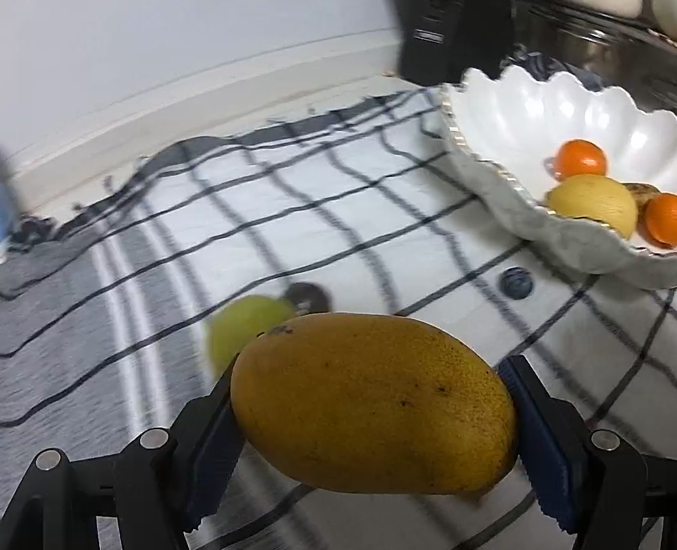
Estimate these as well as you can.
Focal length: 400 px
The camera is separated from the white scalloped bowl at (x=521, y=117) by 340 mm.
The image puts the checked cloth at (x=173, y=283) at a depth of 253 mm.
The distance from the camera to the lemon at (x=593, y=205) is 205 mm.
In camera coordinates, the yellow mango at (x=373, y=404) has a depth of 86 mm.
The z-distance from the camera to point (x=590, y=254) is 185 mm.
